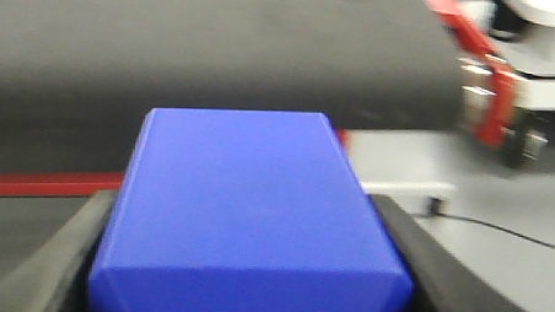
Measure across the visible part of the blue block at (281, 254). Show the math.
Actual size ≈ 4.5 cm
Edge pixels: (97, 254), (397, 254)
Apparent size = 397 - 97 = 300 px
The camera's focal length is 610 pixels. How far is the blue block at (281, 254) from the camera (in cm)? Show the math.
Depth = focal length × actual size / apparent size = 610 × 4.5 / 300 = 9.2 cm
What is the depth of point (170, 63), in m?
0.633
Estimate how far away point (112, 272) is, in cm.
8.7
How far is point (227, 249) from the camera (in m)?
0.091
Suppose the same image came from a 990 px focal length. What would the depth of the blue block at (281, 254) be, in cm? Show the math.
Depth = focal length × actual size / apparent size = 990 × 4.5 / 300 = 14.8 cm
